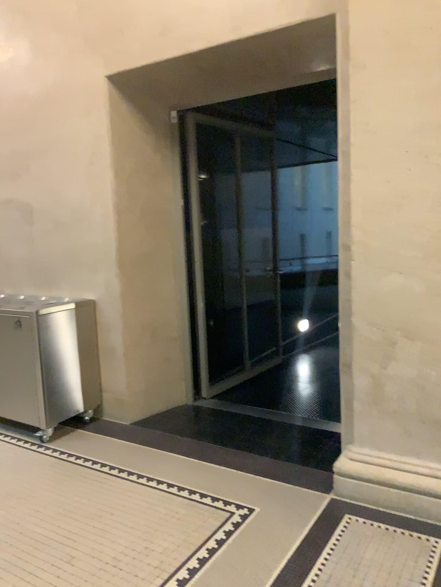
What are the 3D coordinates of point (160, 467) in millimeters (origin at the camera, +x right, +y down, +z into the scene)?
(-383, 1179, 3184)

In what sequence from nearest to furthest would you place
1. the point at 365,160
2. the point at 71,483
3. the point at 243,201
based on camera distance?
the point at 365,160, the point at 71,483, the point at 243,201

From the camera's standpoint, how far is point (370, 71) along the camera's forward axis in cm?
252

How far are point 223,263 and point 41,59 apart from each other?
2.30 m

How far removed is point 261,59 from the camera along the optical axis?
3197 mm

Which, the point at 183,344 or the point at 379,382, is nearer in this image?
the point at 379,382

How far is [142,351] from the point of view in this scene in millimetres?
3957

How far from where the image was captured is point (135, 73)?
3.52 metres

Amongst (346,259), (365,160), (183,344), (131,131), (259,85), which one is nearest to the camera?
(365,160)

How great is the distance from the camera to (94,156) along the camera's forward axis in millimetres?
3814

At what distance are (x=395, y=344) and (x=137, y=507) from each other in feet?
5.47

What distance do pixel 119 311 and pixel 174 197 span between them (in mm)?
1070

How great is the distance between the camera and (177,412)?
413 centimetres

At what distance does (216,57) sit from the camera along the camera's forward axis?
323 cm

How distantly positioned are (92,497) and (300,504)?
1197 mm

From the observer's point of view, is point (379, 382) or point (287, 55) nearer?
point (379, 382)

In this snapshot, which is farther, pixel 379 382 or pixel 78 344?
pixel 78 344

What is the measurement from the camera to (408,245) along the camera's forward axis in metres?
2.47

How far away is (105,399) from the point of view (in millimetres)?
4055

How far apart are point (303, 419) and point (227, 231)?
1.85 meters

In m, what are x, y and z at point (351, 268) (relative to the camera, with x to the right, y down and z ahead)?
(0.72, -0.10, 2.68)

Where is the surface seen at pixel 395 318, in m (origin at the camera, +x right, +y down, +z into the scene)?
(0.92, 0.17, 2.56)

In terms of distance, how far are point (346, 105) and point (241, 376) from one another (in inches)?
116
